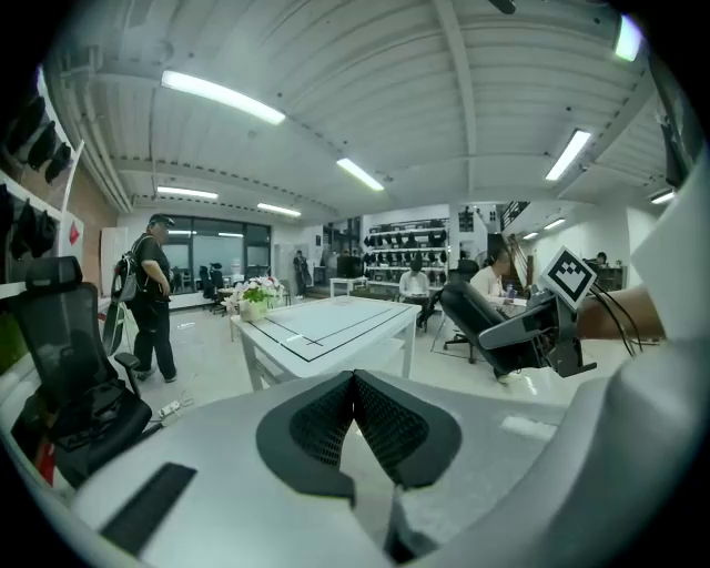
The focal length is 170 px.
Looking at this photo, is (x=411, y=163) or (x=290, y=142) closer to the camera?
(x=290, y=142)

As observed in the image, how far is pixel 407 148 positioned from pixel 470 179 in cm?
136.5

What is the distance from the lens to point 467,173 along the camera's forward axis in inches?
97.21

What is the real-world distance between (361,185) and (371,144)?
1.382m

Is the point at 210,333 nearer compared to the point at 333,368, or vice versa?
the point at 333,368

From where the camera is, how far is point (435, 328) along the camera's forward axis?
2694mm

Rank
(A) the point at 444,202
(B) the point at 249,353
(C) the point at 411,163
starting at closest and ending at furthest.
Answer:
1. (B) the point at 249,353
2. (C) the point at 411,163
3. (A) the point at 444,202

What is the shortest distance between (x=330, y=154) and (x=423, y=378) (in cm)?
316.5

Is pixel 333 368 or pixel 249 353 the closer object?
pixel 333 368

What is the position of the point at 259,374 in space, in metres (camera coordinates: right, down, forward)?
(-0.455, 0.437, 0.689)

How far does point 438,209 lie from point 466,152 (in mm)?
2058

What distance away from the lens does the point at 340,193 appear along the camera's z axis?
3.852 meters

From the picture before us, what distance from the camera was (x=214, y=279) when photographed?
2884 millimetres

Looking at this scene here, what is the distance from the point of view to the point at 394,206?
4.138 m

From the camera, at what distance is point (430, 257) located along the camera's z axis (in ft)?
11.219

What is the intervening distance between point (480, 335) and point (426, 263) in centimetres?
367.0

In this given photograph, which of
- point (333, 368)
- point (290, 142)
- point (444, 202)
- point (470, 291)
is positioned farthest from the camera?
point (444, 202)

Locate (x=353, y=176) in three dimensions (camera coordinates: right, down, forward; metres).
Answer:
(-0.002, -2.175, 3.054)

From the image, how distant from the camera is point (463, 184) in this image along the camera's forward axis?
2.924m

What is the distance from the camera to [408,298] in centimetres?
257.7

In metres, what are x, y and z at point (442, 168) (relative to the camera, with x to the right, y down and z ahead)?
(1.599, -2.099, 2.460)

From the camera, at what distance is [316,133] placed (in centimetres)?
181.3

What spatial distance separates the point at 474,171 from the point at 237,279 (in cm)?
593.6
